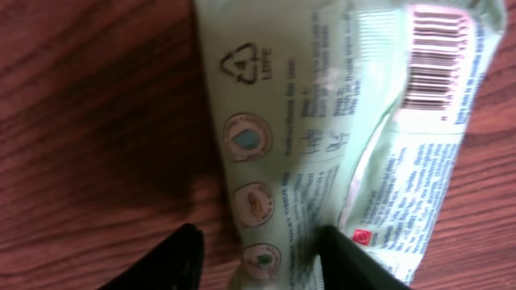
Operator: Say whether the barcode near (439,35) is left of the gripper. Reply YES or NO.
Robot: NO
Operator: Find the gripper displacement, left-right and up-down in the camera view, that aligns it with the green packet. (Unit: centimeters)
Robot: 2.4 centimetres to the right / 5.8 centimetres up
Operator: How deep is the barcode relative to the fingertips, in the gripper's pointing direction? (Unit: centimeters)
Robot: 0.6 centimetres
